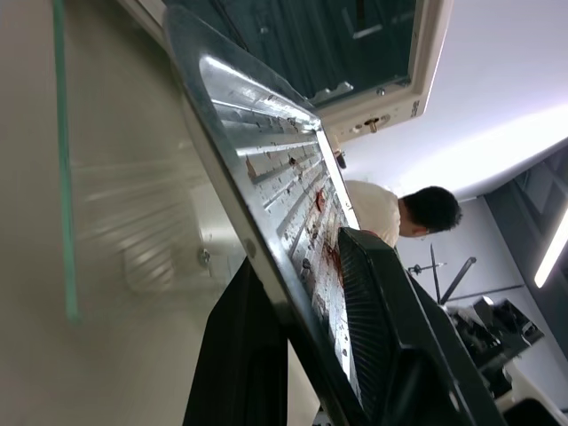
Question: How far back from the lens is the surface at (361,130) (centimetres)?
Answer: 36 cm

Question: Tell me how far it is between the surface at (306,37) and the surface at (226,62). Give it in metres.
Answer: 0.30 m

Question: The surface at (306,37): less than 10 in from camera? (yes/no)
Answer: no

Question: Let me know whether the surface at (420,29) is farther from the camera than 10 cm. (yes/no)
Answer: yes

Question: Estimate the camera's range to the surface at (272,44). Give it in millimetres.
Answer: 363 mm

